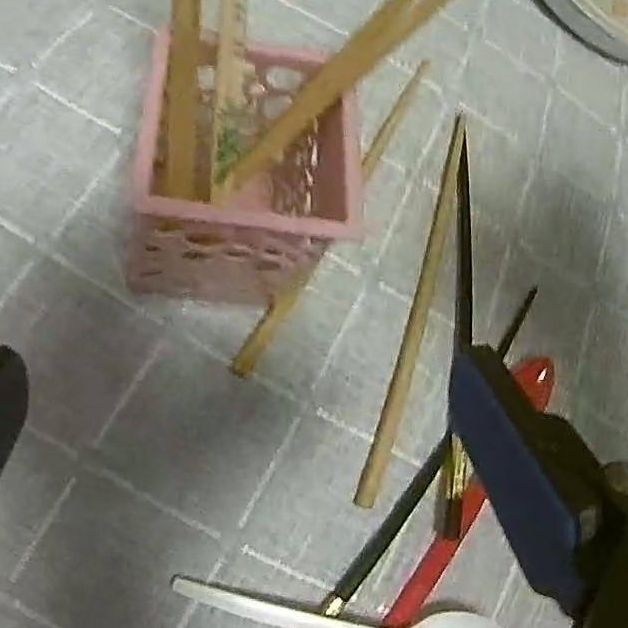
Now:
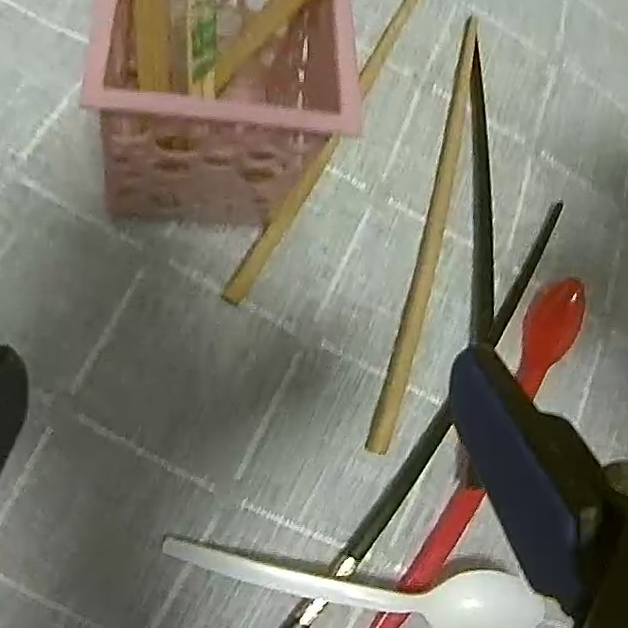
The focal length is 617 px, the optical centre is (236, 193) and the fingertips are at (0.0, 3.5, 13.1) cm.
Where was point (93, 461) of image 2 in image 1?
[112, 508]
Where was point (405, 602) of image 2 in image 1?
out of view
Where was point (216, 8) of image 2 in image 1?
[239, 116]
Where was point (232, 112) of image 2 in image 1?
[253, 219]
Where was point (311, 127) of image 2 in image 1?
[319, 233]
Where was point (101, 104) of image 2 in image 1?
[145, 209]
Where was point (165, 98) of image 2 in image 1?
[199, 206]
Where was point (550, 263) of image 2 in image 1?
[523, 342]
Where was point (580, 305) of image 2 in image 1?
[549, 380]
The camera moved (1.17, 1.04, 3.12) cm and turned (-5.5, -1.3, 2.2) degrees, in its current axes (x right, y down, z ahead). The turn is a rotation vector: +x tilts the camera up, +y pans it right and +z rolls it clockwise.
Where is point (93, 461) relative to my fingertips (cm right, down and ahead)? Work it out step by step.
Same point in image 1: (112, 508)
Lens distortion: noticeable, but triangulation still works here
Without the rotation = (112, 508) rotated by (5.5, 1.3, -2.2) degrees = (142, 440)
Shift in x = 142 - 93 = 49 px
Pixels from centre = 142 - 236 = -94 px
Depth = (focal length * move right - pixels from centre * move ahead) / shift = (617 * 1.17 - (-94) * 3.12) / 49 = (721.89 - (-293.28)) / 49 = 1015.17 / 49 = 20.7 cm
Right of the camera: about -5.3 cm
Down from the camera: about 9.9 cm
From the fingertips = (right, down, depth) - fingertips = (-5.3, 9.9, 20.7) - (0.0, 3.5, 13.1) = (-5.3, 6.4, 7.6) cm
If I closed now, would that point be between the fingertips? no
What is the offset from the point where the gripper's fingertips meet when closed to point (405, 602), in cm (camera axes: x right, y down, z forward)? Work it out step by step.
Same point in image 1: out of view, so can't triangulate
Depth by eye: about 19.3 cm
Right of the camera: about 6.5 cm
Down from the camera: about 15.8 cm
From the fingertips = (right, down, depth) - fingertips = (6.5, 15.8, 19.3) - (0.0, 3.5, 13.1) = (6.5, 12.3, 6.2) cm
If I closed now, would that point be between the fingertips? no
